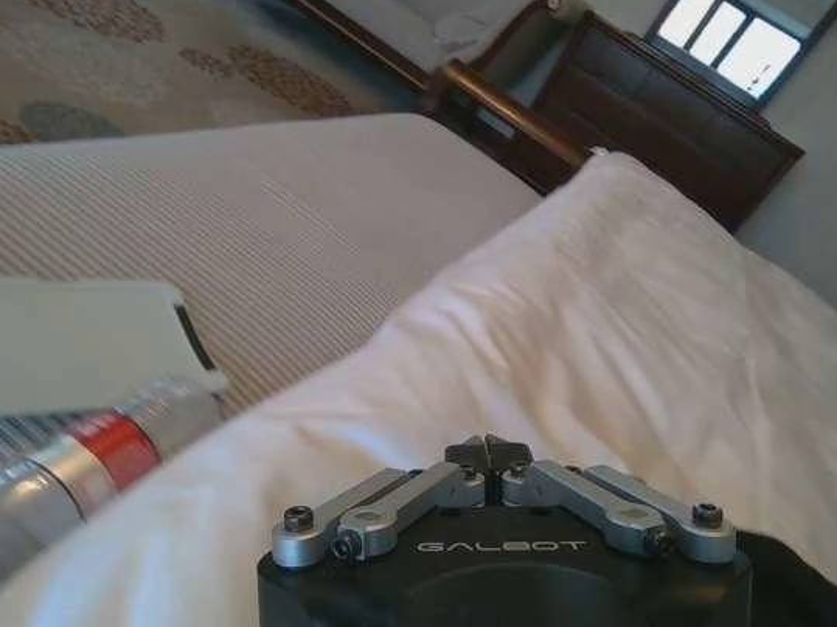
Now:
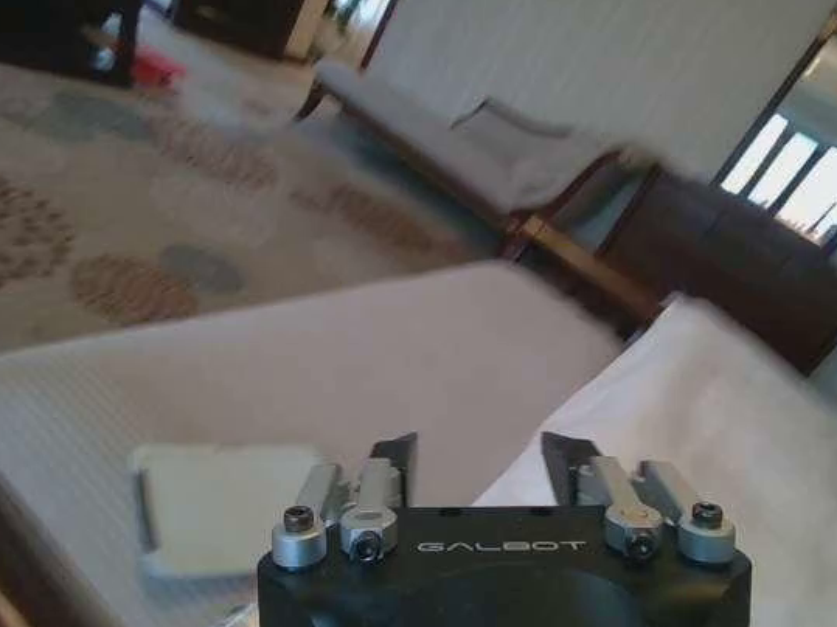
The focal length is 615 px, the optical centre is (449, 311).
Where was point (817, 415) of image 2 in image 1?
[742, 253]
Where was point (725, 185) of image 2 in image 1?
[659, 38]
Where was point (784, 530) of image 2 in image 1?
[707, 348]
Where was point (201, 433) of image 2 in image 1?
[22, 266]
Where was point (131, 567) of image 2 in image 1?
out of view
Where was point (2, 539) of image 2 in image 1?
out of view
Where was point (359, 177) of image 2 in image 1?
[265, 35]
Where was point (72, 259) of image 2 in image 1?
out of view
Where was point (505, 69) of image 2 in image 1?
out of view
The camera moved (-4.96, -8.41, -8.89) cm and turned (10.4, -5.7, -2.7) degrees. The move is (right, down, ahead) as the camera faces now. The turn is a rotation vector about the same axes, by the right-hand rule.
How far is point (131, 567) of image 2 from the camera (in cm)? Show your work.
Same point in image 1: out of view, so can't triangulate
Depth by eye ≈ 47.9 cm
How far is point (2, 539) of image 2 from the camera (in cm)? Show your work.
Same point in image 1: out of view, so can't triangulate
Depth by eye ≈ 45.9 cm
